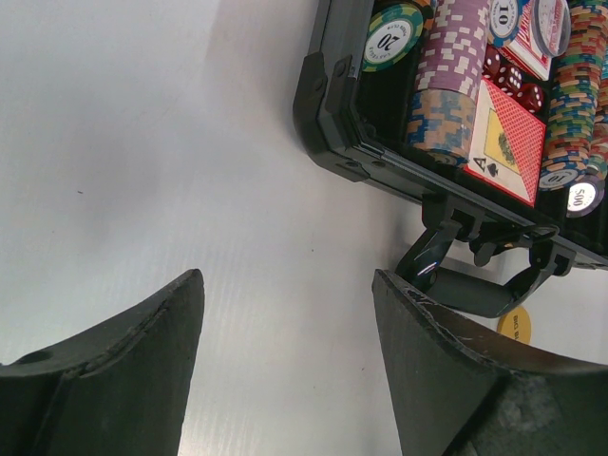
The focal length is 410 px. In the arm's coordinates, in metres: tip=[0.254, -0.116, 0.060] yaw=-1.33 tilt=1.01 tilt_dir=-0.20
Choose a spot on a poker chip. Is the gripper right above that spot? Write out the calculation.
Poker chip: at (585, 195)
Going straight down, the gripper lands at: (226, 266)
Gap right in the picture ≈ 0.314 m
Gap up in the picture ≈ 0.042 m
Picture right, in the arm's axes = (cos(yaw), sin(yaw)) = (cos(-1.33), sin(-1.33)) = (0.238, -0.971)
Picture up, in the arm's axes = (-sin(yaw), cos(yaw)) = (0.971, 0.238)
Move = gap right · picture right + gap up · picture up = 0.314 · (0.238, -0.971) + 0.042 · (0.971, 0.238) = (0.116, -0.295) m
Goal = tip + move = (0.254, -0.116) + (0.116, -0.295) = (0.370, -0.411) m
Length of the move = √(0.116² + (-0.295)²) = 0.317 m
Lined up (within 0.02 m)? 0.317 ≥ 0.02, so no
